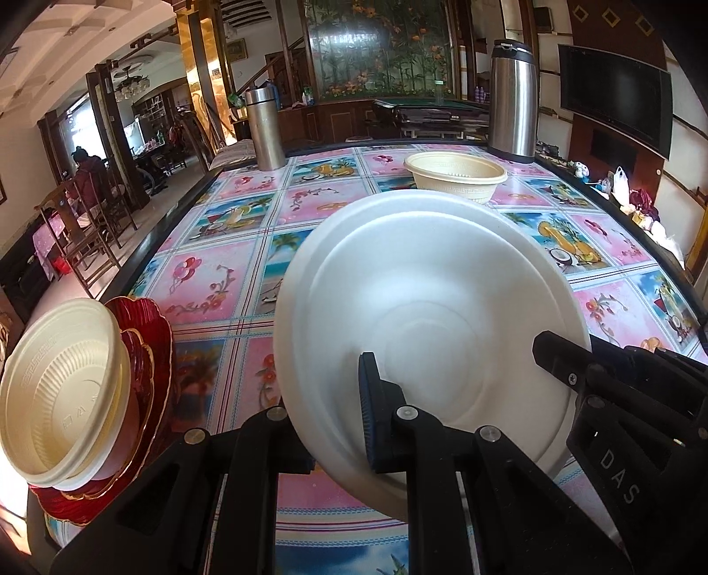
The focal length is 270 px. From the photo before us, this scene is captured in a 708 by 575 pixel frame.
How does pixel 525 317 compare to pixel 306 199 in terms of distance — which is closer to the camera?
pixel 525 317

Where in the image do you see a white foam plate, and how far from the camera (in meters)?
(438, 300), 0.153 meters

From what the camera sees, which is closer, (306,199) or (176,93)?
(306,199)

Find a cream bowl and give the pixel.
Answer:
(455, 174)

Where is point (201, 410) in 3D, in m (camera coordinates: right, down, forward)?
(-0.097, 0.084, 0.159)

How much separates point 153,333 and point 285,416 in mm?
155

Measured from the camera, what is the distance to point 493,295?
0.143m

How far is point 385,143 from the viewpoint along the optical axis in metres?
0.595

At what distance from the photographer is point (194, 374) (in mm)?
183

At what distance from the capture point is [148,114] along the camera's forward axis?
395.0 cm

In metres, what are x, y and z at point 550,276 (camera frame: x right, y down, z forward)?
(0.116, -0.007, 0.118)

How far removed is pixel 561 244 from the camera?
0.248m

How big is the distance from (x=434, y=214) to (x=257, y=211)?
30.9 centimetres

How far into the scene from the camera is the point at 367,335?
0.459 ft

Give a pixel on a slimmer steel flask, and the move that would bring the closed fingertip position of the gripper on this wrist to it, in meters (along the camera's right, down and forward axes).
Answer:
(264, 128), offset (-0.156, -0.367, 0.347)

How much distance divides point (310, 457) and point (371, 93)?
11.558 feet

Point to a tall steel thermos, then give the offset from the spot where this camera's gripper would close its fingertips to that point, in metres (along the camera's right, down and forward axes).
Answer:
(513,101), offset (0.387, -0.455, 0.277)

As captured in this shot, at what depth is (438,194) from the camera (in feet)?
0.435

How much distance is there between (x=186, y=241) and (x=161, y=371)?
9.99 inches

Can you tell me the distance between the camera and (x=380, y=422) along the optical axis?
0.074 meters
